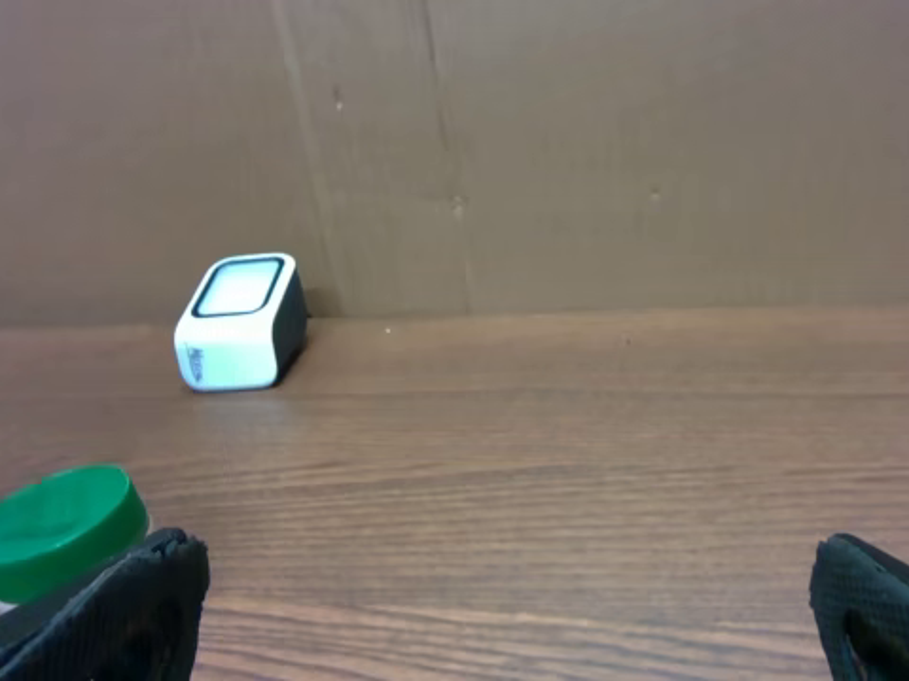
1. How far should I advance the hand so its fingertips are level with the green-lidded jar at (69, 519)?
14.3cm
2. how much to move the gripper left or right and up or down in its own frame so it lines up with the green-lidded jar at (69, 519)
20.5cm to the left and 11.8cm down
